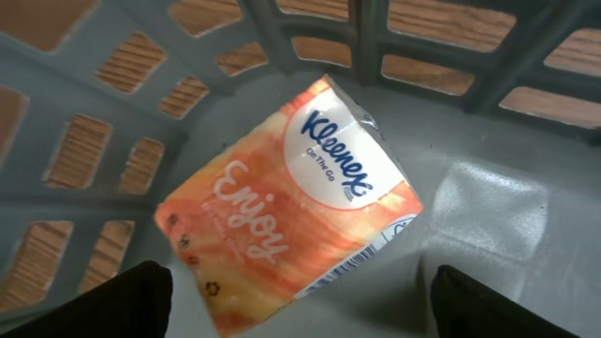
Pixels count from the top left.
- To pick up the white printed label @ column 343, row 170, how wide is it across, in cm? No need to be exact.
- Around 4 centimeters
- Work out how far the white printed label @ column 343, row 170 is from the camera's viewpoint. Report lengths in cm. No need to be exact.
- Around 9 centimeters
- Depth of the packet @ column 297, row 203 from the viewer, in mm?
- Around 91 millimeters
